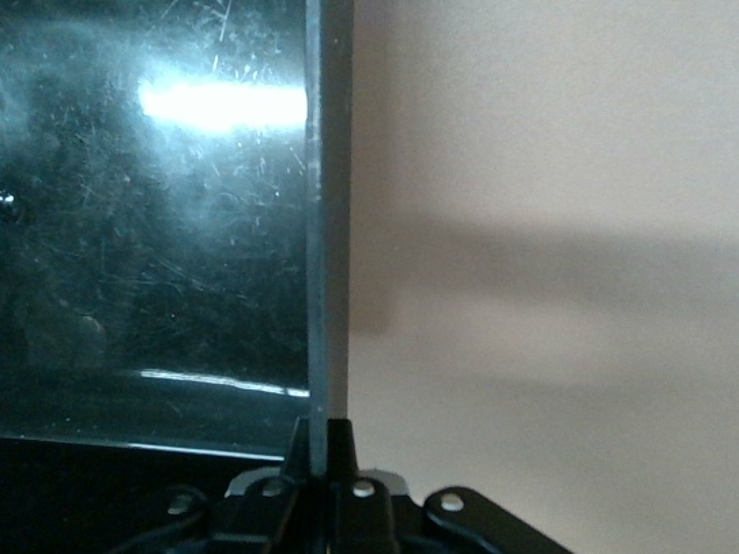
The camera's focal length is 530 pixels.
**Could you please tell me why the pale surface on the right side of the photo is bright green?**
It isn't bright green; the surface on the right is a pale beige or greyish colour.

**For this image, determine the depth of the spot at pixel <592, 513>. Tell me briefly.**
Roughly 0.264 m from the viewpoint.

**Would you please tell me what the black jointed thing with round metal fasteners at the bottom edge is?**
A gripper, most likely the camera's own.

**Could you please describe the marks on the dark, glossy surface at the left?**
It is covered in fine scratches, scuffs and small specks.

**Is the spot at pixel <338, 139> farther from the camera than the spot at pixel <534, 429>, or is it the other way around? Tell me briefly.**
the spot at pixel <534, 429>

